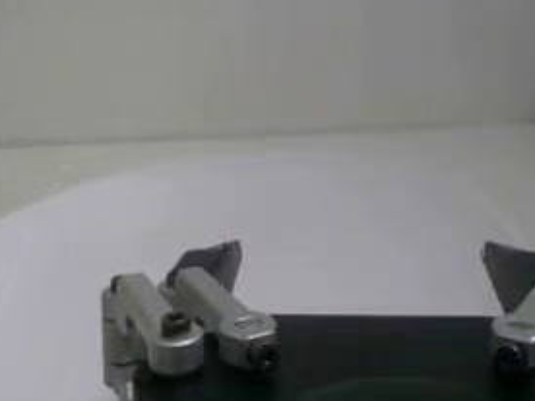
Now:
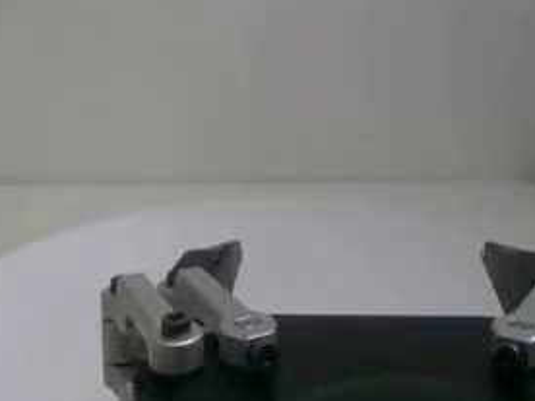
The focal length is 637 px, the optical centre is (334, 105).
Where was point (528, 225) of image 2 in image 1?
[529, 169]
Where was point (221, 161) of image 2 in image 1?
[230, 116]
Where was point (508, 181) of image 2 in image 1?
[516, 125]
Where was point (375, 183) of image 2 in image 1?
[381, 132]
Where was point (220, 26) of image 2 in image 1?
out of view
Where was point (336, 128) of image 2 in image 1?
[341, 80]
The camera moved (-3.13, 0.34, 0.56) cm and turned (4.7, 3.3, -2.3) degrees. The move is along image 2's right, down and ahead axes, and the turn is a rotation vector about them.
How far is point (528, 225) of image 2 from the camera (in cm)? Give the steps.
Same point in image 1: (529, 169)
Lens distortion: small
Corrected for the turn = (529, 169) rotated by (-4.7, -3.3, 2.3) degrees = (488, 228)
Parallax in x = 488 - 528 = -40 px
Pixels from centre = 488 - 334 = 154 px
Depth = (focal length * move right - pixels from centre * move ahead) / parallax = (637 * (-3.13) - 154 * 0.56) / (-40) = (-1993.81 - 86.24) / (-40) = -2080.05 / (-40) = 52.0 cm
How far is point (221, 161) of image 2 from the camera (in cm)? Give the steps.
Same point in image 1: (230, 116)
Lens distortion: small
Corrected for the turn = (230, 116) rotated by (-4.7, -3.3, 2.3) degrees = (190, 164)
Parallax in x = 190 - 221 = -31 px
Pixels from centre = 190 - 334 = -144 px
Depth = (focal length * move right - pixels from centre * move ahead) / parallax = (637 * (-3.13) - (-144) * 0.56) / (-31) = (-1993.81 - (-80.64)) / (-31) = -1913.17 / (-31) = 61.7 cm
